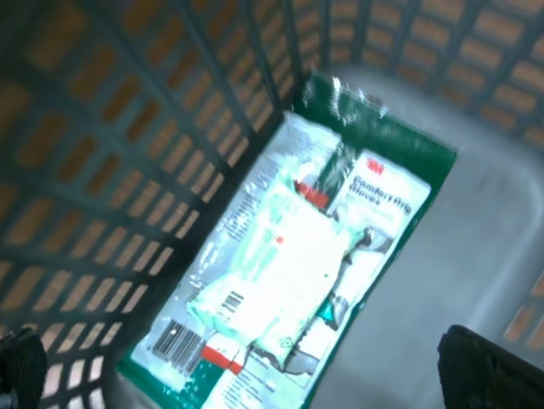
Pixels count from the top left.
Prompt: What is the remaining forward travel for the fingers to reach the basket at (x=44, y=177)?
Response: 4 in

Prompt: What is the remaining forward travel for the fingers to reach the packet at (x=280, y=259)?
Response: 6 in

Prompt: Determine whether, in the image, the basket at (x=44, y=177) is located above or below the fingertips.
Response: Above

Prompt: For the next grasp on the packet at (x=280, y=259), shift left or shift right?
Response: Right

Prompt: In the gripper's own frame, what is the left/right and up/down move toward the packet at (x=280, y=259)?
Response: Right by 1 in / down by 3 in

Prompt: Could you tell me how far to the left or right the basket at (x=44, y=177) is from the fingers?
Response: Left by 4 in

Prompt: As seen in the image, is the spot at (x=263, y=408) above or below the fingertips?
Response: Below

